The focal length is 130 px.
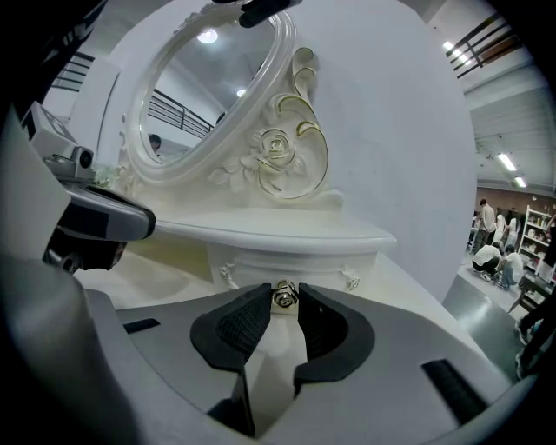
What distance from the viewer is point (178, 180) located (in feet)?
0.738

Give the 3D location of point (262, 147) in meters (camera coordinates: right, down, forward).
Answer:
(-0.029, -0.117, 0.189)

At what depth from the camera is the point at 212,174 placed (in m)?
0.221

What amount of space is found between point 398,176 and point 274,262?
270 mm

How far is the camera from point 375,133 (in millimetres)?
177

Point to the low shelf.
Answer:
(278, 229)

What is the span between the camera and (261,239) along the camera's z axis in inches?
4.10

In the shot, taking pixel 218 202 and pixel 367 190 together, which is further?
pixel 218 202

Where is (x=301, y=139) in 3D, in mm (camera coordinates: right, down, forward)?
(30, -128, 183)

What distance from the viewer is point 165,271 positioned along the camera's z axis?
17.0 cm

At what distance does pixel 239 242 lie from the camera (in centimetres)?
10.7

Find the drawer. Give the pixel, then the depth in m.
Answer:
[261, 262], 0.103 m

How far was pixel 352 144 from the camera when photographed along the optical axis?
0.188m

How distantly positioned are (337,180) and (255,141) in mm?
150

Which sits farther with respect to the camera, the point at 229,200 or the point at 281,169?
the point at 229,200

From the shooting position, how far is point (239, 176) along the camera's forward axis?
0.216 m

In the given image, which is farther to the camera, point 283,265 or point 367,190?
point 367,190

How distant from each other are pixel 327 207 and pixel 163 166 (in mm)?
350

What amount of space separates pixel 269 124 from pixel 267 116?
16 mm
